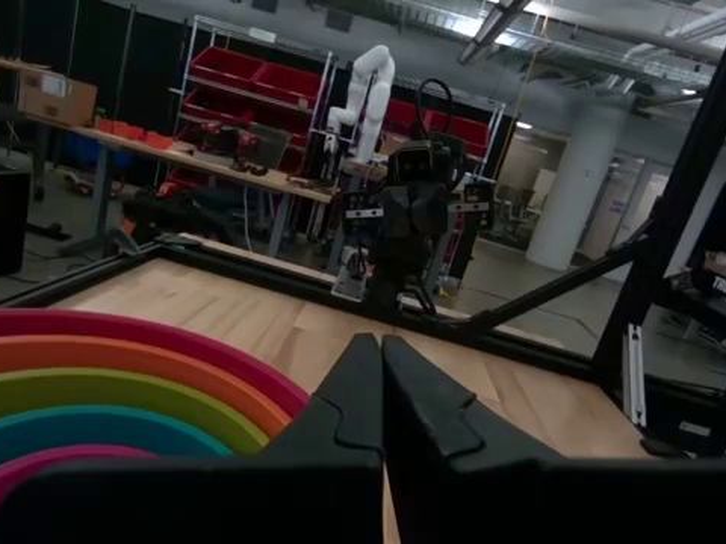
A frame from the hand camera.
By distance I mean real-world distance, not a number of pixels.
The vector from the spot at (111, 383) to the spot at (428, 34) has a length of 5.19 meters.
Checking the spot at (76, 352) against the spot at (583, 370), the farther from the camera turns out to be the spot at (583, 370).
From where the picture was taken, the spot at (452, 58) is about 4.86 meters away.
From the lens, the spot at (428, 34) is about 4.82 meters away.
The spot at (218, 195) lies at a distance from the spot at (583, 370) of about 2.95 meters.
The spot at (177, 40) lies at roughly 3.63 meters from the camera.
In the comparison between the spot at (218, 195) and the spot at (111, 383), the closer to the camera is the spot at (111, 383).
